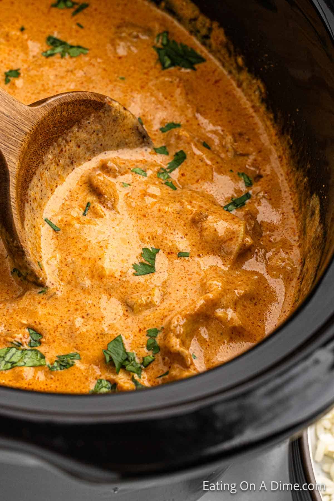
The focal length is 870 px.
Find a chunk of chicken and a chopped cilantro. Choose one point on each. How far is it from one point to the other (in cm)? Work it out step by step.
Chunk of chicken: pixel (206, 310), depth: about 36.6 cm
Chopped cilantro: pixel (176, 53), depth: about 46.7 cm
Difference in the image plane: about 13.2 cm
Depth difference = 46.7 - 36.6 = 10.1 cm
Total distance = sqrt(difference in the image plane^2 + depth difference^2) = sqrt(13.2^2 + 10.1^2) = 16.6 cm
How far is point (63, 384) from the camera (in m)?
0.355
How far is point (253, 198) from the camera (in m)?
0.419
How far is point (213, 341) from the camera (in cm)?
36.7
